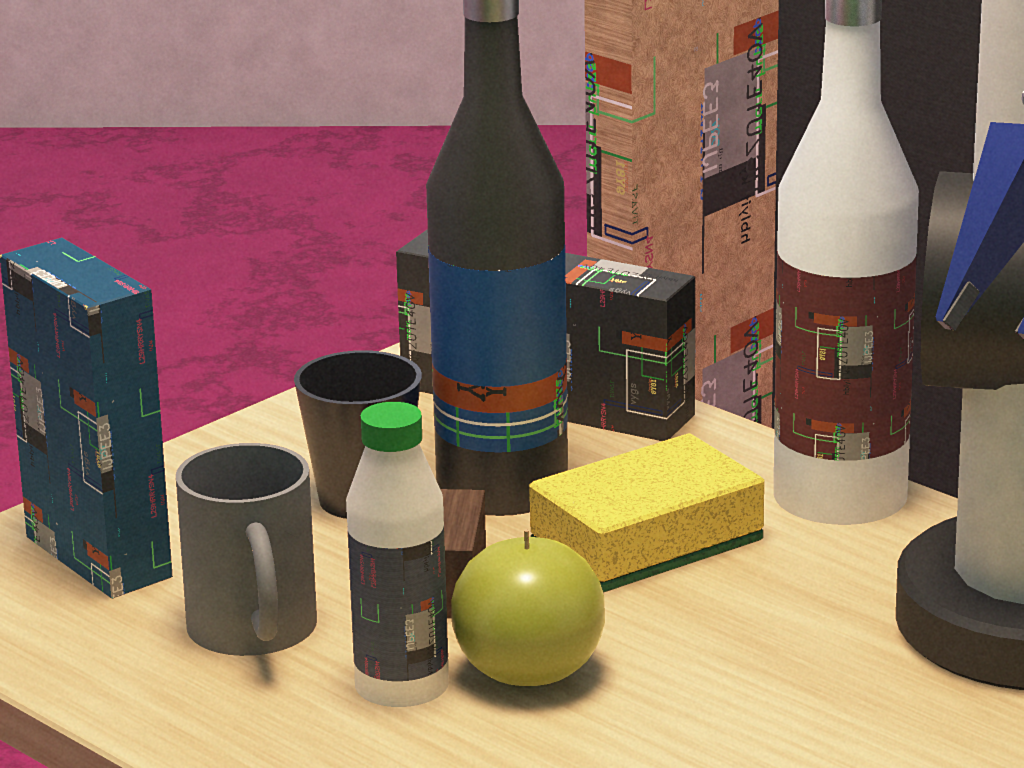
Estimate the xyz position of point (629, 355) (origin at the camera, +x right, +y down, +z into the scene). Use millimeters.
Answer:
(69, -17, 1846)

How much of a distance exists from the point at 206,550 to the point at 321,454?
15.8 cm

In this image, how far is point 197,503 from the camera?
63.40 inches

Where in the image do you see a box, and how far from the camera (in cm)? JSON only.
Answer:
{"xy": [87, 415], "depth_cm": 165.9}

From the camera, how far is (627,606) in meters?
1.680

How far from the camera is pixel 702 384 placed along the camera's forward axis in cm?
373.7

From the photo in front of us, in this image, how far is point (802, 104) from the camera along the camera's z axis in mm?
2213

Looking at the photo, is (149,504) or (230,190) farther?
(230,190)

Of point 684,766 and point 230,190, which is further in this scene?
point 230,190

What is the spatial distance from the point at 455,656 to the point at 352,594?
83 mm

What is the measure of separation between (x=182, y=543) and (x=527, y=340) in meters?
0.231

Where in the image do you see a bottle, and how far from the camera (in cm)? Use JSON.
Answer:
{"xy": [845, 293], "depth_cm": 170.0}

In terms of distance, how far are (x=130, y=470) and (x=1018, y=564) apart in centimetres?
46.9

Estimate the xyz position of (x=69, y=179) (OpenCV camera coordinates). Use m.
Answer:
(-0.687, -0.318, 4.894)

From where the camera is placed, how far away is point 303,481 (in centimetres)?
162.2

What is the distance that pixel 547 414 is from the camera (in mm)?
1763

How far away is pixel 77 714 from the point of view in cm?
159.0

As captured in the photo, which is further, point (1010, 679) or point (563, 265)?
point (563, 265)

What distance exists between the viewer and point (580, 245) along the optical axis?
4.610 meters
